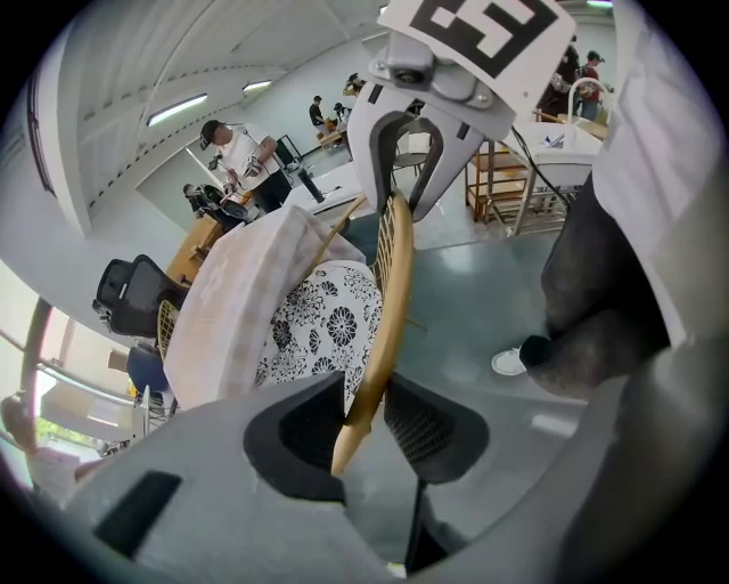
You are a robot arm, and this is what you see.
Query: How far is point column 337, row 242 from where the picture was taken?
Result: 594 mm.
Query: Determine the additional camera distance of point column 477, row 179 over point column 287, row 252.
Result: 557 mm.
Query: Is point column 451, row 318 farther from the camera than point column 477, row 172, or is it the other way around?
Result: Point column 477, row 172.
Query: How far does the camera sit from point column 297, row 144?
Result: 4327 mm.
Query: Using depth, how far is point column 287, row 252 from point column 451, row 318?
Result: 732 mm.
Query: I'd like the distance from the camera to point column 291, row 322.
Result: 488 mm.
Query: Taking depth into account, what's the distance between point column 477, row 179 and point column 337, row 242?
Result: 1140 mm.
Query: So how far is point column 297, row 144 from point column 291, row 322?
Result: 6361 mm.
